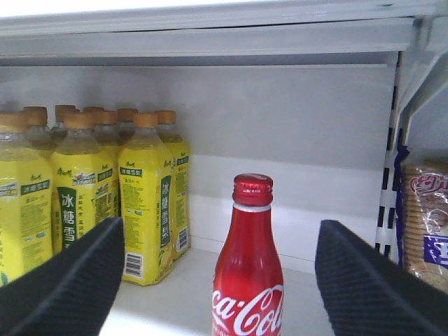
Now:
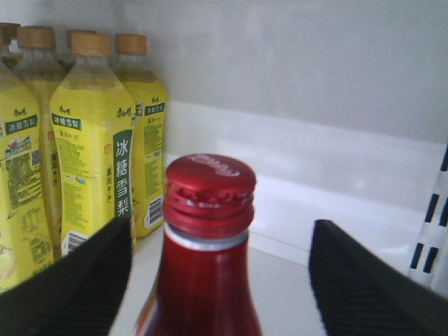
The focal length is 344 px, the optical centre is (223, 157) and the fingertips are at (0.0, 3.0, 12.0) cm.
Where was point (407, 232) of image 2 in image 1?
[367, 235]
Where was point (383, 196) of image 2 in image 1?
[349, 211]
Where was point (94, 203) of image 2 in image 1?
[148, 228]
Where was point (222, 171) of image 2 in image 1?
[258, 178]
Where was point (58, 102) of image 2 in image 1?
[125, 159]
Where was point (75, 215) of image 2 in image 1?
[133, 239]
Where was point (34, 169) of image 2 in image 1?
[108, 206]
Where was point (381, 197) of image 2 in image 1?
[347, 212]
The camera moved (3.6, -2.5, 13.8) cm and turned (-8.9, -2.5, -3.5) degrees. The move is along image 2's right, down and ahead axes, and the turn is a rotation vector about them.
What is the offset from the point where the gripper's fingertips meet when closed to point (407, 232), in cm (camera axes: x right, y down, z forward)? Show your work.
Same point in image 1: (367, 235)
Lens distortion: small
Without the rotation = (367, 235) rotated by (8.9, 2.5, 3.5) degrees = (378, 190)
Shift in y = 190 − 232 = -42 px
Pixels from centre = 190 − 157 = 33 px
Depth = (focal length × move down − pixels from centre × move ahead) / shift = (344 × (-2.5) − 33 × 13.8) / (-42) = (-860 − 455.4) / (-42) = -1315.4 / (-42) = 31.3 cm
Right of the camera ≈ 16.5 cm
Down from the camera ≈ 6.7 cm
Offset = (right, down, depth) − fingertips = (16.5, 6.7, 31.3) − (0.0, 3.0, 12.0) = (16.5, 3.7, 19.3) cm
Between the fingers? no
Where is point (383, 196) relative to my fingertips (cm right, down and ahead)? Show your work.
Same point in image 1: (349, 211)
Lens distortion: small
Without the rotation = (349, 211) rotated by (8.9, 2.5, 3.5) degrees = (362, 166)
Shift in y = 166 − 196 = -30 px
Pixels from centre = 166 − 157 = 9 px
Depth = (focal length × move down − pixels from centre × move ahead) / shift = (344 × (-2.5) − 9 × 13.8) / (-30) = (-860 − 124.2) / (-30) = -984.2 / (-30) = 32.8 cm
Right of the camera ≈ 15.1 cm
Down from the camera ≈ 3.6 cm
Offset = (right, down, depth) − fingertips = (15.1, 3.6, 32.8) − (0.0, 3.0, 12.0) = (15.1, 0.6, 20.8) cm
Between the fingers? no
